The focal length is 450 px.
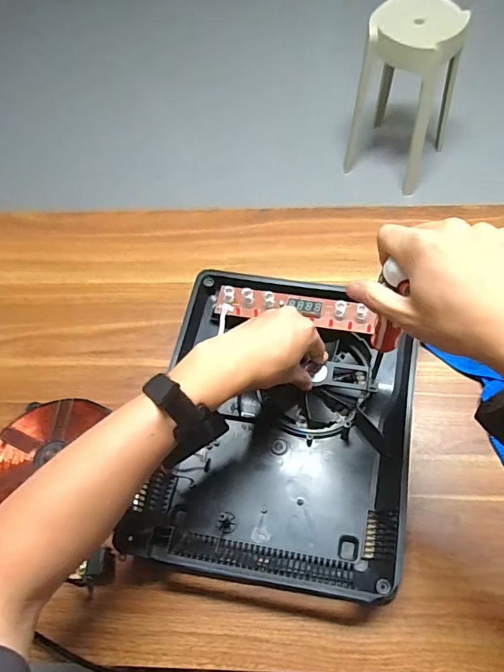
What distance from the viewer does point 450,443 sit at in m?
0.474

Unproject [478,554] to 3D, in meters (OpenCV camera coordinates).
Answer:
(0.232, 0.223, 0.410)

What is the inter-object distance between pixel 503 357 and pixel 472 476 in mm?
251

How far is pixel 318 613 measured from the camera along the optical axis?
1.309 ft

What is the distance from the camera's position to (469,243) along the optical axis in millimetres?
291

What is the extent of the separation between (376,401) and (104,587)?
13.81 inches

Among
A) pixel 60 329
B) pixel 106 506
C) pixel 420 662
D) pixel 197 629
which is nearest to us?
pixel 106 506

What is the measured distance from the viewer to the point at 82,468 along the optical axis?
0.315 meters

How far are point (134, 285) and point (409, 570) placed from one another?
505 mm

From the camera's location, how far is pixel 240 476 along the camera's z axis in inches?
18.52

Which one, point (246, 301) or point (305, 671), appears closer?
point (305, 671)

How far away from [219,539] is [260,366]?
0.188 metres

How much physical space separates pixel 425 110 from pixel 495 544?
142.1cm

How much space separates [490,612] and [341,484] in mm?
190

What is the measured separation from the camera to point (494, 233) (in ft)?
0.989

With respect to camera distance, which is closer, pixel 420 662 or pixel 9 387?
pixel 420 662

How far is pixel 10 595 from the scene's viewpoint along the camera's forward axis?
269 millimetres

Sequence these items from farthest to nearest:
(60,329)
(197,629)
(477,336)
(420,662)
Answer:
(60,329), (197,629), (420,662), (477,336)

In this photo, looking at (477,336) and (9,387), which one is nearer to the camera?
(477,336)

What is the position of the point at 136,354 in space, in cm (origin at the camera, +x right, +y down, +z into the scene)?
(-14.6, 2.8, 58.4)

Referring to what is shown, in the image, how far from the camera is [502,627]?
37.2 cm

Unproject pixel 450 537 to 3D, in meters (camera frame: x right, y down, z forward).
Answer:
(0.206, 0.208, 0.420)

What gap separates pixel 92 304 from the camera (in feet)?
2.080
